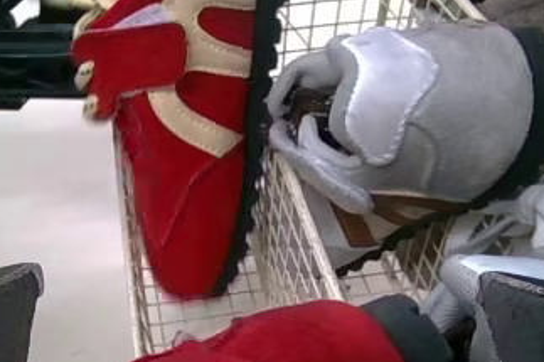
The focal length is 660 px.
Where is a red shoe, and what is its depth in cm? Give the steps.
Position in the image: (176, 63)
Opposite edges: (79, 78), (266, 89)
Span in the image = √((266 − 79)² + (89 − 78)²) = 187 px
Physical span ≈ 6.6 cm
Distance = focal length × physical span ÷ span in the image = 660 × 6.6 ÷ 187 = 23.3 cm
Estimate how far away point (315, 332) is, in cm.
13.7
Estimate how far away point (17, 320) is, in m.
0.093
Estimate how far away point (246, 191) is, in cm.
25.5
